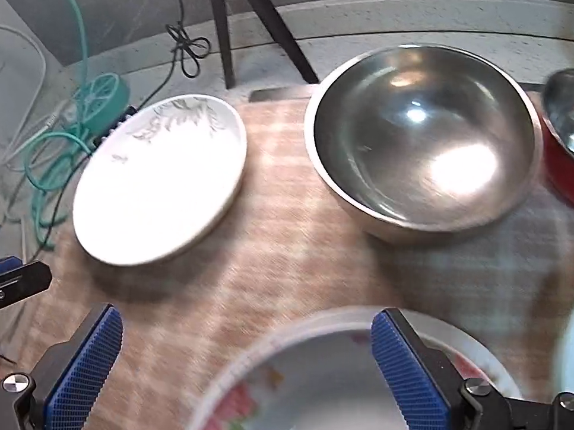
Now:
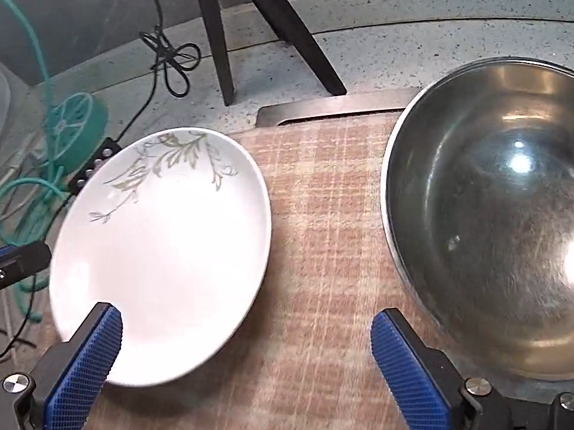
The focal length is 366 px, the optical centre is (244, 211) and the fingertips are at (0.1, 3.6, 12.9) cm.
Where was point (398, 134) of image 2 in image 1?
[323, 96]
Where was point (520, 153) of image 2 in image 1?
[419, 108]
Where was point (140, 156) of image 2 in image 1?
[157, 115]
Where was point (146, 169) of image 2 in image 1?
[160, 125]
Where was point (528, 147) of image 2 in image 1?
[426, 104]
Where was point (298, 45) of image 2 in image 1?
[284, 46]
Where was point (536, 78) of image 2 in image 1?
[433, 57]
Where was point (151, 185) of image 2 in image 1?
[162, 136]
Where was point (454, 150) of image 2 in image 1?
[368, 106]
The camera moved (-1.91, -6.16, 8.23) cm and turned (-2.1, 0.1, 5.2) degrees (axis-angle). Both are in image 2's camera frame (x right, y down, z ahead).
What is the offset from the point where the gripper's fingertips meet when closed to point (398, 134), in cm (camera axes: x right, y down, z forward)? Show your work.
In image 1: (323, 96)
Lens distortion: large, but it has little effect on this depth
Corrected for the turn = (323, 96) rotated by (2.1, -0.1, -5.2) degrees = (312, 74)
Disparity in x = 312 − 398 = -86 px
Pixels from centre = 312 − 244 = 68 px
Depth = (focal length × move right − pixels from centre × move ahead) / disparity = (366 × (-1.91) − 68 × 8.23) / (-86) = (-699.06 − 559.64) / (-86) = -1258.7 / (-86) = 14.6 cm
Right of the camera ≈ 6.7 cm
Down from the camera ≈ -3.3 cm
From the fingertips = (right, down, depth) − fingertips = (6.7, -3.3, 14.6) − (0.1, 3.6, 12.9) = (6.6, -6.9, 1.7) cm
Would closing now pinch that exact spot? no
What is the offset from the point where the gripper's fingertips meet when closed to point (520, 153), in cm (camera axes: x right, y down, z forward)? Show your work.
In image 1: (419, 108)
Lens distortion: too large to triangulate
Estimated depth ≈ 14.2 cm
Right of the camera ≈ 13.7 cm
Down from the camera ≈ -2.9 cm
From the fingertips = (right, down, depth) − fingertips = (13.7, -2.9, 14.2) − (0.1, 3.6, 12.9) = (13.6, -6.5, 1.3) cm
Would closing now pinch that exact spot? no
